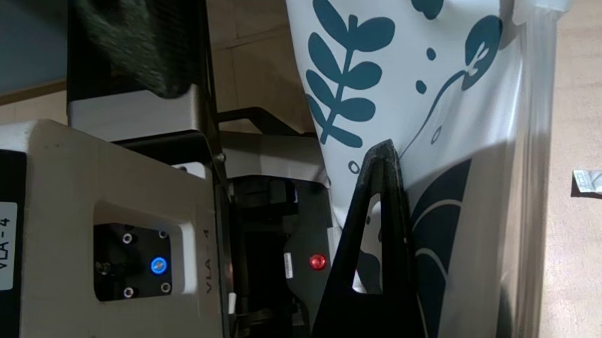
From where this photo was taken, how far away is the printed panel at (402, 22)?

It's about 100 mm away.

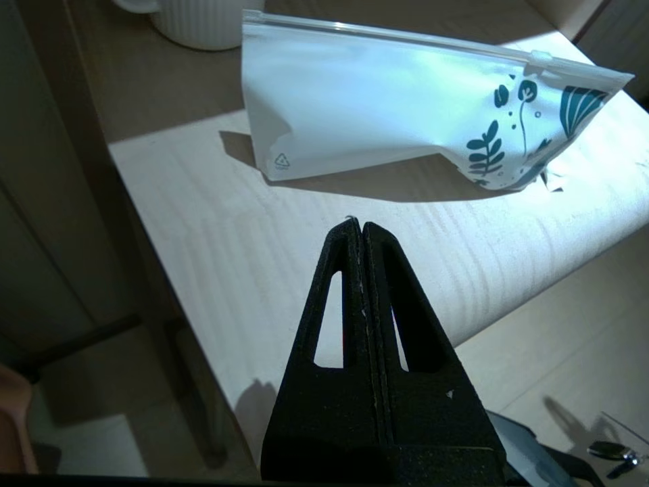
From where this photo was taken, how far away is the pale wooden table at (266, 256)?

It's about 260 mm away.

